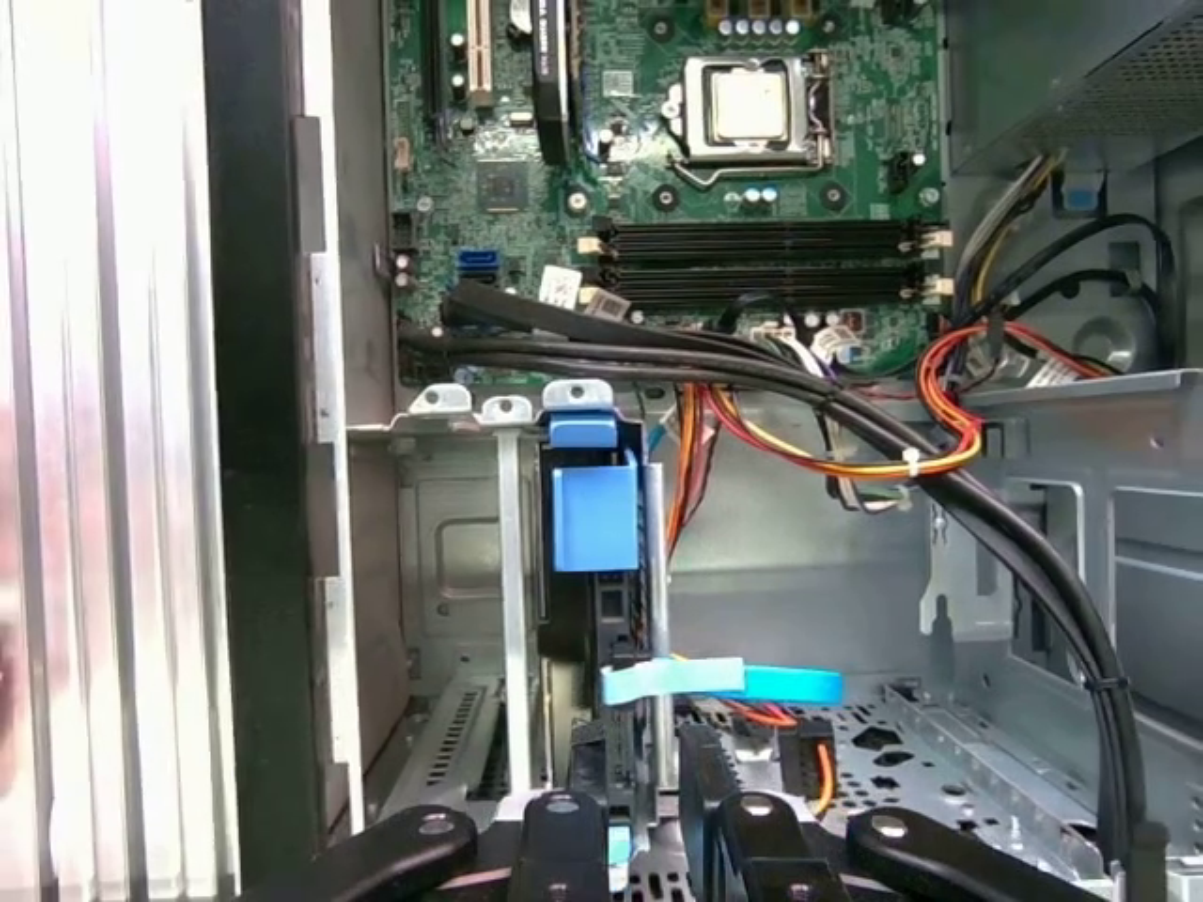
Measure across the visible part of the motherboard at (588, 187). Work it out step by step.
Physical span ≈ 24.6 cm
Edges: (390, 187), (940, 187)
Span in pixels = 940 - 390 = 550 px
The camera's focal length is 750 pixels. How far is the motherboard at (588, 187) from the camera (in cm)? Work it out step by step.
Depth = focal length · physical span / span in pixels = 750 · 24.6 / 550 = 33.5 cm
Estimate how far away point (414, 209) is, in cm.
32.3
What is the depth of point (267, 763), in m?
0.169
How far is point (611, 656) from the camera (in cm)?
19.2
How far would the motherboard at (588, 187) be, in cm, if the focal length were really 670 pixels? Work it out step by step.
Depth = focal length · physical span / span in pixels = 670 · 24.6 / 550 = 30.0 cm
